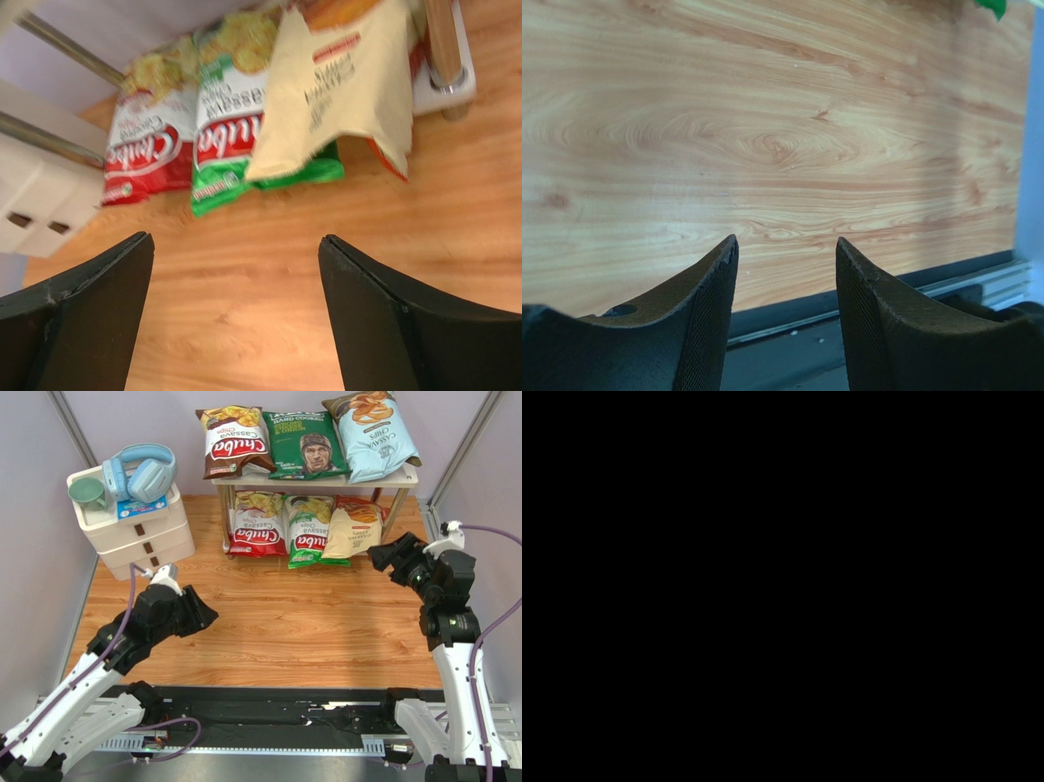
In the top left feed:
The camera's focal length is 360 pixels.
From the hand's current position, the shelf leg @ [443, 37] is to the right.
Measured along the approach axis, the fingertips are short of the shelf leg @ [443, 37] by 202 millimetres.
